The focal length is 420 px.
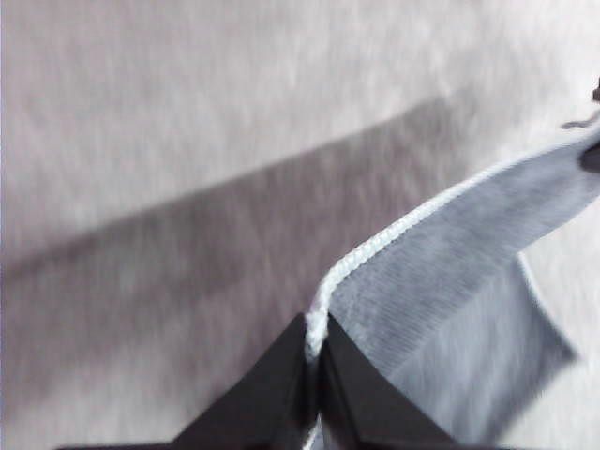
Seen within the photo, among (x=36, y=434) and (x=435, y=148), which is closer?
(x=36, y=434)

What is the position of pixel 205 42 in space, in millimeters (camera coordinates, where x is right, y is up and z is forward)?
(-49, 83, 196)

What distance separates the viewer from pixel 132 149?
0.168 meters

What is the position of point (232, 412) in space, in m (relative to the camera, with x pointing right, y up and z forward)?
(-0.014, -0.033, 0.075)

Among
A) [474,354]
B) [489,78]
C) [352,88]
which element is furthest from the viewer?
[489,78]

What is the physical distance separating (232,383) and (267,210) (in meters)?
0.077

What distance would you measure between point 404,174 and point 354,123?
44 millimetres

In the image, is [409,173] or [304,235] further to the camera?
[409,173]

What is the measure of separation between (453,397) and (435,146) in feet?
0.501

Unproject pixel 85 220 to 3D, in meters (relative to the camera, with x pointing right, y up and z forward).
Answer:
(-0.081, 0.001, 0.154)

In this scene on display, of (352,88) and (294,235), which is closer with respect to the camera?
(294,235)

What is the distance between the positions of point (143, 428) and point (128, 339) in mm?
32

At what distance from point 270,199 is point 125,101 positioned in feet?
0.238

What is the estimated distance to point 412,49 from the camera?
0.938ft

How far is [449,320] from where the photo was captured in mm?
258

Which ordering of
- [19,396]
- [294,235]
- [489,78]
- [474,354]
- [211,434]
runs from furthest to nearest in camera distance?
[489,78]
[474,354]
[294,235]
[19,396]
[211,434]

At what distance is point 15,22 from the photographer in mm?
151

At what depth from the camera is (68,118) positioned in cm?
15.6

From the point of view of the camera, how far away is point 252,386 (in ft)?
0.275

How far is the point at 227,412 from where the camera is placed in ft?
0.246

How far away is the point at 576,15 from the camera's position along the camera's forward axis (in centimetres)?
48.8

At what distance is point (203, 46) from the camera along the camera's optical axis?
19.5 centimetres

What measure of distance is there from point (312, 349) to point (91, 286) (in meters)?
0.091
